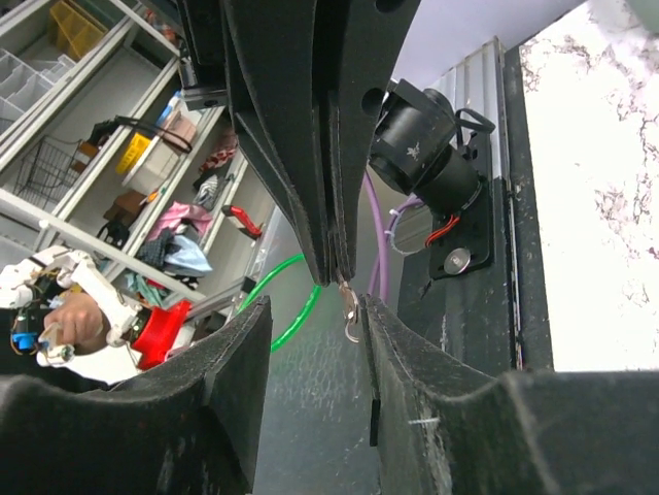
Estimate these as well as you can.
- pixel (540, 326) depth: 310 mm
- more distant of pixel (71, 288) / pixel (500, 91): Pixel (71, 288)
- direct distance pixel (71, 288)–pixel (506, 122): 966 mm
- less depth (pixel (402, 315) vs pixel (232, 360)): Pixel (232, 360)
- pixel (355, 75) ↔ pixel (402, 315) distance: 338 mm
- pixel (232, 360) to pixel (540, 326) straight line: 289 mm
- pixel (506, 122) or pixel (355, 75) in front: Pixel (355, 75)
